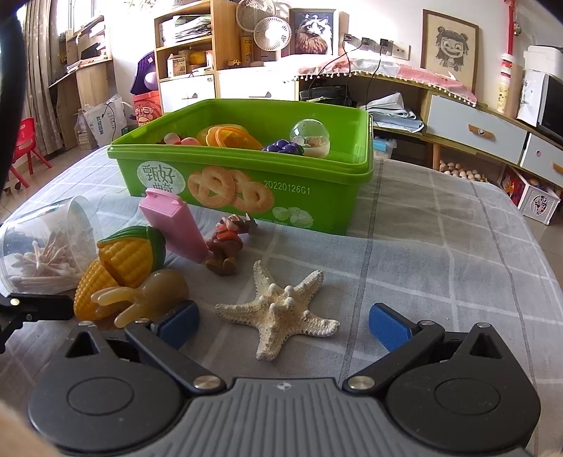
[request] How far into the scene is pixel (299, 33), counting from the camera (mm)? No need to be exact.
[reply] 988 millimeters
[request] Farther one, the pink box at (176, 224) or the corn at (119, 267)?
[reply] the pink box
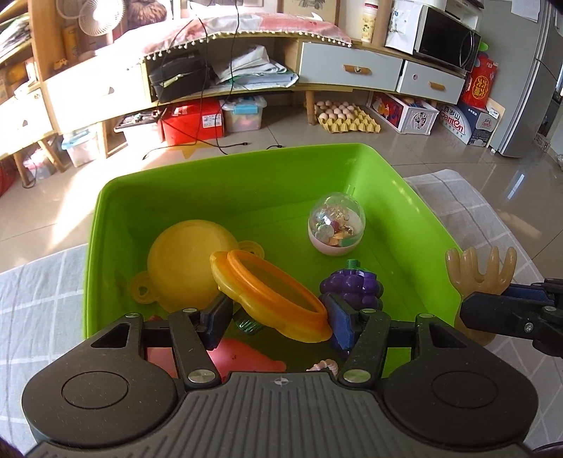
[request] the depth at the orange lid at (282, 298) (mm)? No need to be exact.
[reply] 118 millimeters
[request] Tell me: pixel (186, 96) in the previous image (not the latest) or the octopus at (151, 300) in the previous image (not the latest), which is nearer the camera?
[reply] the octopus at (151, 300) in the previous image (not the latest)
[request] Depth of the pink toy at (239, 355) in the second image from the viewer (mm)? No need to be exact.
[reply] 123 millimeters
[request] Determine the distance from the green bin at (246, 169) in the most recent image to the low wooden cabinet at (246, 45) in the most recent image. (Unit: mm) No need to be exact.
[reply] 863 millimeters
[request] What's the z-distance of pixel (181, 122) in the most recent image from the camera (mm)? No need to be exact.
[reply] 848 millimeters
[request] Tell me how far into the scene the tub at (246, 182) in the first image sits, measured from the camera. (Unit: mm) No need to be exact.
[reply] 194 millimeters
